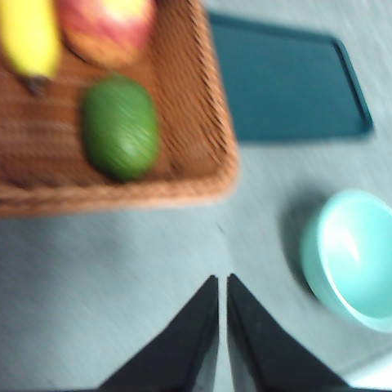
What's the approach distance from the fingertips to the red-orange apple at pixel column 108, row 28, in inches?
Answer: The forward offset of the red-orange apple at pixel column 108, row 28 from the gripper's fingertips along the gripper's axis is 7.7 in.
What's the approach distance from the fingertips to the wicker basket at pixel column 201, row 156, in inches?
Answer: The forward offset of the wicker basket at pixel column 201, row 156 from the gripper's fingertips along the gripper's axis is 7.5 in.
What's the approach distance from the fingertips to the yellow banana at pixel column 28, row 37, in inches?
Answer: The forward offset of the yellow banana at pixel column 28, row 37 from the gripper's fingertips along the gripper's axis is 6.8 in.
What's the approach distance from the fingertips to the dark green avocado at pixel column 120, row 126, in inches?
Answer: The forward offset of the dark green avocado at pixel column 120, row 126 from the gripper's fingertips along the gripper's axis is 5.9 in.
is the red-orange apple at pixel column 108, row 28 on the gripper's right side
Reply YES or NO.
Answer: NO
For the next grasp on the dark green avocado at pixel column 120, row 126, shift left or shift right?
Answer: Compared with the jaws, the dark green avocado at pixel column 120, row 126 is off to the left.
